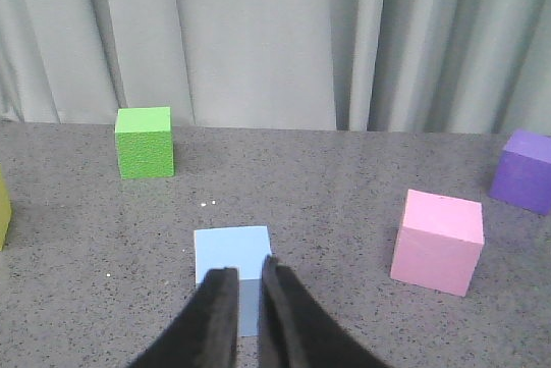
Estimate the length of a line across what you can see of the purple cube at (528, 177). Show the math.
Actual size ≈ 8.0 cm
Opposite edges: (519, 205), (542, 135)
Apparent size = √((542 - 519)² + (205 - 135)²) = 74 px
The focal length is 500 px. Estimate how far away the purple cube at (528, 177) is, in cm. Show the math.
Distance from the camera = focal length · actual size / apparent size = 500 · 8.0 / 74 = 54.1 cm
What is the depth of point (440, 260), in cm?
41.7
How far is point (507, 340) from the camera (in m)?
0.390
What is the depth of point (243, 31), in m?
0.627
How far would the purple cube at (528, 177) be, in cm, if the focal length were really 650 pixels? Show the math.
Distance from the camera = focal length · actual size / apparent size = 650 · 8.0 / 74 = 70.3 cm
